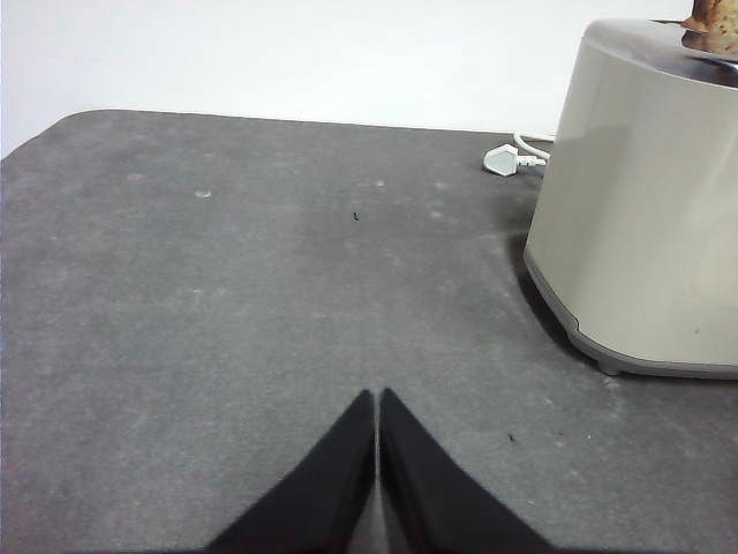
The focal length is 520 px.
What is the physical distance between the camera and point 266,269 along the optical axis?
0.392 metres

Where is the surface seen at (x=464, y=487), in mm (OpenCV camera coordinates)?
(14, 33, 83)

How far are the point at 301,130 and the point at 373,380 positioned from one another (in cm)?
46.0

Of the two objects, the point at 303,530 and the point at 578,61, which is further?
the point at 578,61

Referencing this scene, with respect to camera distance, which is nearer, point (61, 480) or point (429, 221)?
point (61, 480)

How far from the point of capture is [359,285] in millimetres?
384

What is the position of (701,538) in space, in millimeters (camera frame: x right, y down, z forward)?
(146, 117, 235)

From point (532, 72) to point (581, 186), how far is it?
46.1 centimetres

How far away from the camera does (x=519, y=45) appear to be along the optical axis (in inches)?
26.91

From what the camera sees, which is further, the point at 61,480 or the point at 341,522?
the point at 61,480

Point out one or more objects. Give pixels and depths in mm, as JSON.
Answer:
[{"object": "toaster", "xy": [646, 231], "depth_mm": 268}]

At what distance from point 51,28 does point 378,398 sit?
71.9 centimetres

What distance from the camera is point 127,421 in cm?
26.3

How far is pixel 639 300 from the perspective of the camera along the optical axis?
28.5 cm

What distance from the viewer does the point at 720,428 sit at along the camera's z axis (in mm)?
293

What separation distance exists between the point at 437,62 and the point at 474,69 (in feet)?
0.167

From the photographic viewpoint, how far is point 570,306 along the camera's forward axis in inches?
12.67

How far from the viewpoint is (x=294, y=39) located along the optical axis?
0.656m
